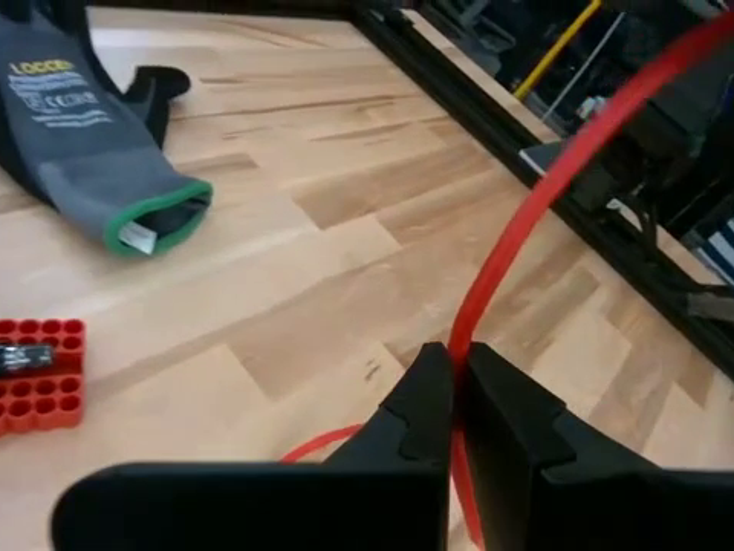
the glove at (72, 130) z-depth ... 0.30 m
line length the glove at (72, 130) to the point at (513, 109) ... 0.53 m
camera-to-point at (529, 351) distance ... 0.36 m
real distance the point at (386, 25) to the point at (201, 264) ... 0.47 m
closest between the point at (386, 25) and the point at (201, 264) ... The point at (201, 264)
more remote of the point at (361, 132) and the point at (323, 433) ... The point at (361, 132)
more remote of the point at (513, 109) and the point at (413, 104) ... The point at (513, 109)
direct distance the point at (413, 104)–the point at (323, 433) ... 0.41 m
